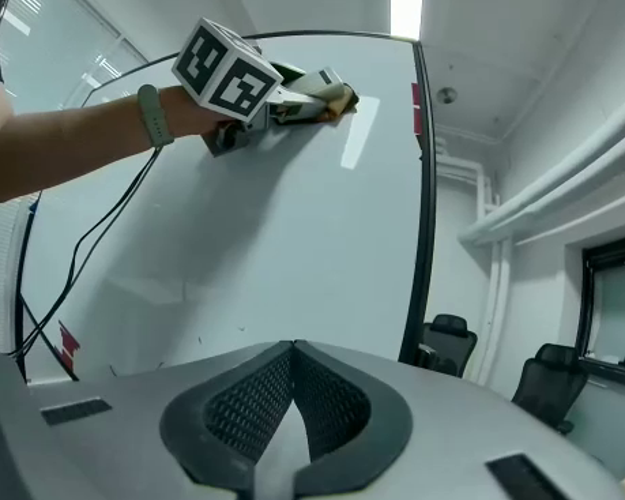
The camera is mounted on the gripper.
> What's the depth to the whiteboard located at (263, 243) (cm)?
Approximately 26.3cm.
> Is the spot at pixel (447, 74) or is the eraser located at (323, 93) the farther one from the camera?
Probably the spot at pixel (447, 74).
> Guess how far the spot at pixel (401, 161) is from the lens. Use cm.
About 26.1cm.
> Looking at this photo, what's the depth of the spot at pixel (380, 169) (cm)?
Close to 26.2cm.
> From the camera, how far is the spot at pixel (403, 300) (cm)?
Around 23.6cm.
